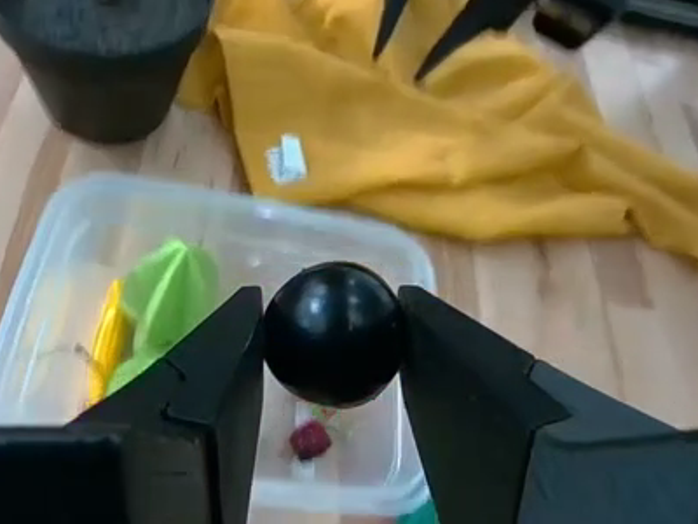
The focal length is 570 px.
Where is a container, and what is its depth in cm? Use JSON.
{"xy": [116, 213], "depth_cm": 26.3}
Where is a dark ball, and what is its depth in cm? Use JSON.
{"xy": [332, 315], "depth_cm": 9.4}
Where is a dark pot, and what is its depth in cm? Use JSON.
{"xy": [107, 91], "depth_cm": 29.6}
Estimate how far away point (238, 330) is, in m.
0.083
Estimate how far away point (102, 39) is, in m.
0.288
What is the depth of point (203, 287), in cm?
25.4
